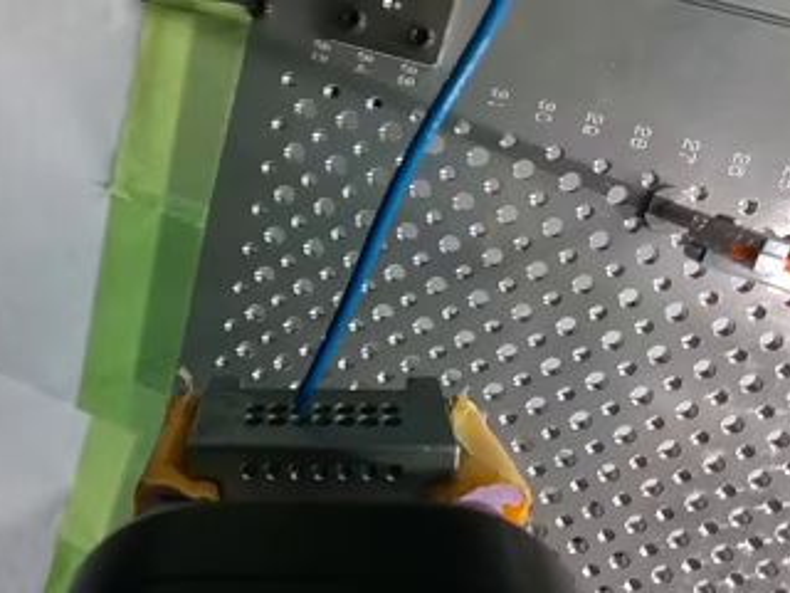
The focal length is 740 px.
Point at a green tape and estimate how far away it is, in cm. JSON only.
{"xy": [191, 58], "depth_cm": 34.3}
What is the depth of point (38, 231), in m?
0.38
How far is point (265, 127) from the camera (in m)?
0.34
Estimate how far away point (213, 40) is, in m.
0.34
